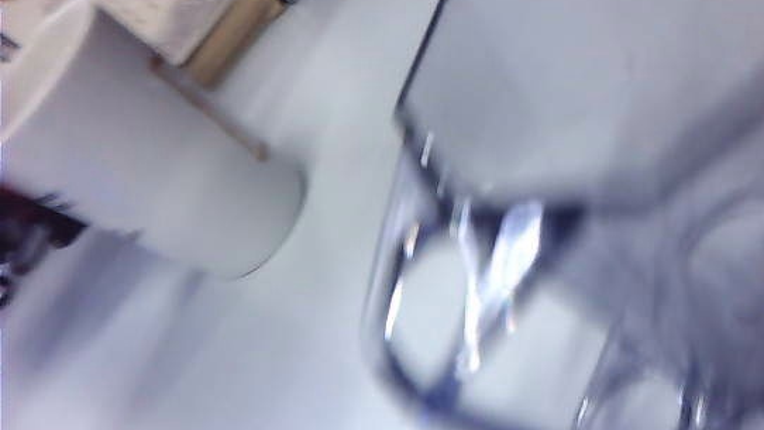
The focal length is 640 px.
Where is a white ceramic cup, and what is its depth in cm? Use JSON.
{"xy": [99, 134], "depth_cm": 24.6}
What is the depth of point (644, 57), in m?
0.235
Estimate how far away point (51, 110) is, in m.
0.232
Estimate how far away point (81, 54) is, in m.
0.241
